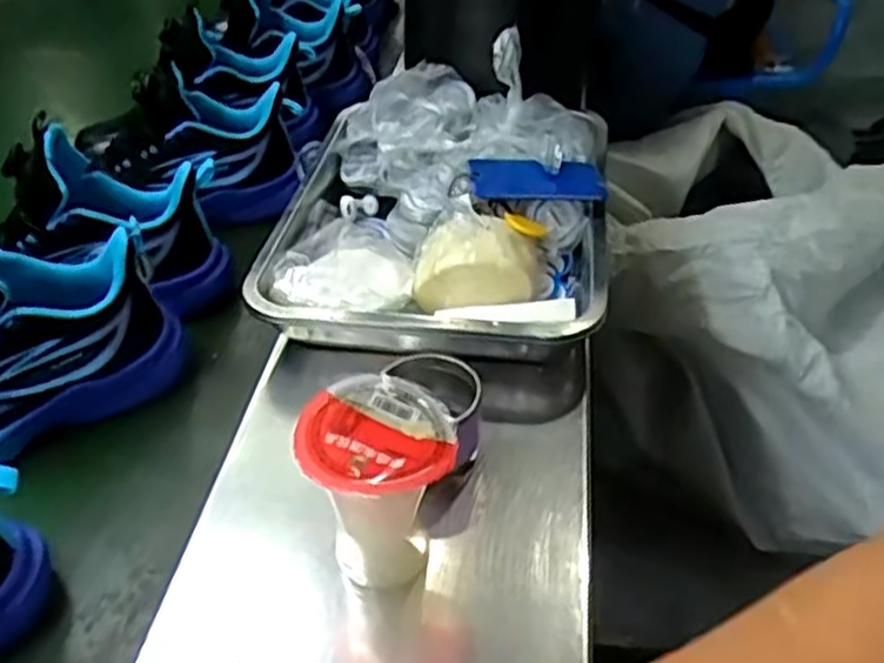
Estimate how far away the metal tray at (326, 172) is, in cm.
69.9
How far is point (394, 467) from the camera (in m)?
0.416
